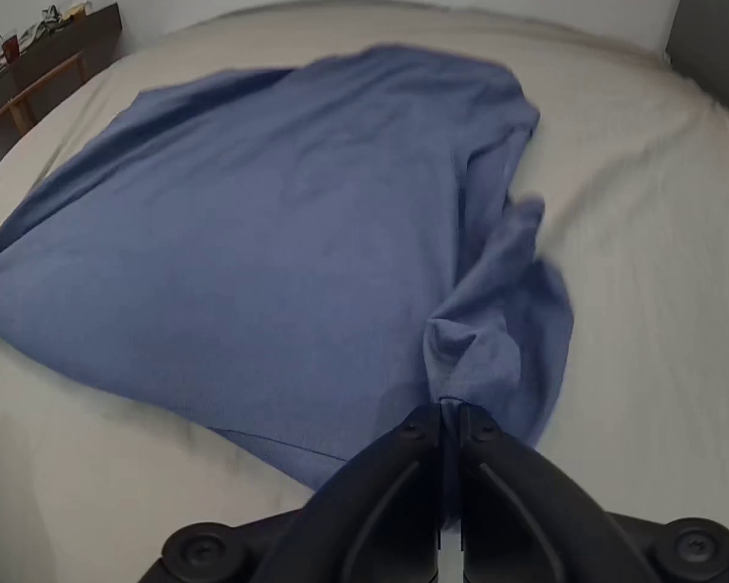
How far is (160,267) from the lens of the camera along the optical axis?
0.770ft

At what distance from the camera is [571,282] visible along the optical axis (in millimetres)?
197

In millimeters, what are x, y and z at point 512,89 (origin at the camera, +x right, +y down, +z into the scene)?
(169, -248, 340)

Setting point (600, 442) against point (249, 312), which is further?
point (249, 312)

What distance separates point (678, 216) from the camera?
222 millimetres

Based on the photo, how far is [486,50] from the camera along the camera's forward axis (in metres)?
0.503

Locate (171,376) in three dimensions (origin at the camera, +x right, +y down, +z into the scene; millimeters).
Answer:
(-116, 50, 183)

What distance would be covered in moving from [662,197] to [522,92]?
0.216 metres

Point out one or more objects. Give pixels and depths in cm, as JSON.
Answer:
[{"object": "bunched sleeve", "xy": [500, 305], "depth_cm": 17.7}]

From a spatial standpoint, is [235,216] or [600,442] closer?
[600,442]

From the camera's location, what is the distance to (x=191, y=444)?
0.166 meters

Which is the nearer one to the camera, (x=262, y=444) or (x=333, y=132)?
(x=262, y=444)

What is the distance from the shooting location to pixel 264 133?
1.043ft

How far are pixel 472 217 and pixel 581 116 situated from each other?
0.931 ft

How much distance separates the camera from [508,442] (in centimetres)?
8.1

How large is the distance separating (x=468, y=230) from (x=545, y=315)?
0.078 m

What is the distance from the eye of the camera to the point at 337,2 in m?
0.922

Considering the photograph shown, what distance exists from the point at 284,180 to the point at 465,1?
1.096 m
